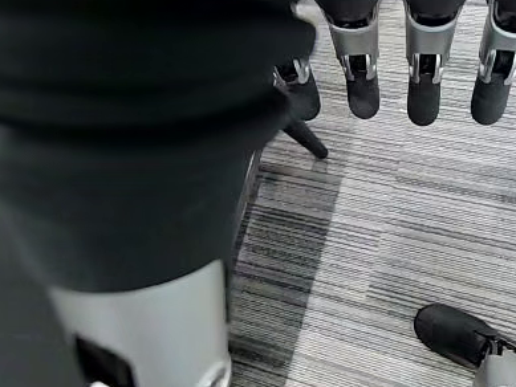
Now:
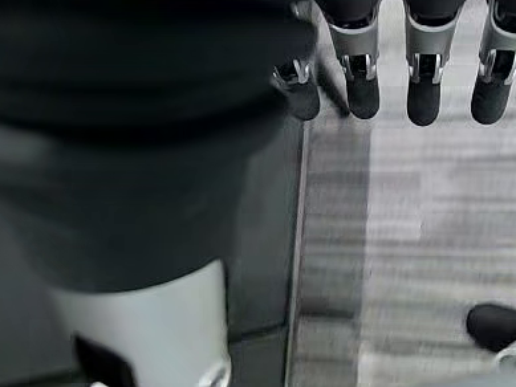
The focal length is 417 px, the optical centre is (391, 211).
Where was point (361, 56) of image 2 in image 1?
on the gripper
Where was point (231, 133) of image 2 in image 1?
on the gripper
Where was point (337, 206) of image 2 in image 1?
[292, 248]
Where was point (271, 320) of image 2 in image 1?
out of view
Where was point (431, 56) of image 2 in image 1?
on the gripper
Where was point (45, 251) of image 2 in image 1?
on the gripper
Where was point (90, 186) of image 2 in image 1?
on the gripper
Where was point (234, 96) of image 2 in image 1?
on the gripper
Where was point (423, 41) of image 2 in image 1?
on the gripper
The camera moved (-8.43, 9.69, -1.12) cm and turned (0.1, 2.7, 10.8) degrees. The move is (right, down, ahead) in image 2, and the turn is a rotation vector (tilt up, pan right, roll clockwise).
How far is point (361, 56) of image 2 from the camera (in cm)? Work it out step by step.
Match in image 1: it moves with the camera, so can't triangulate
Depth ≈ 16.2 cm
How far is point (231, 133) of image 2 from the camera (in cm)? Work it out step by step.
Match in image 1: it moves with the camera, so can't triangulate
Depth ≈ 6.2 cm
